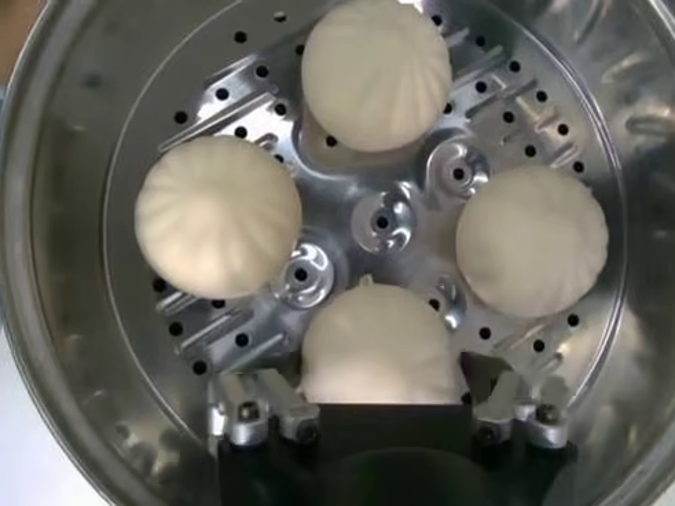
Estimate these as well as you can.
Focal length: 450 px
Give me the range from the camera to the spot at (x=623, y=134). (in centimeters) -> 22.8 cm or so.
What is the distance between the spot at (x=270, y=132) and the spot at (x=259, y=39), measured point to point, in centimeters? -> ~5.3 cm
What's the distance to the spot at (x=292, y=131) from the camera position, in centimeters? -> Its depth is about 24.4 cm.
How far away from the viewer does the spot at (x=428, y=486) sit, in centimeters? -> Maybe 12.2 cm.
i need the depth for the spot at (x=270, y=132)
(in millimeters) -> I'd say 244 mm.
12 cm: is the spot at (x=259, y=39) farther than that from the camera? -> Yes.
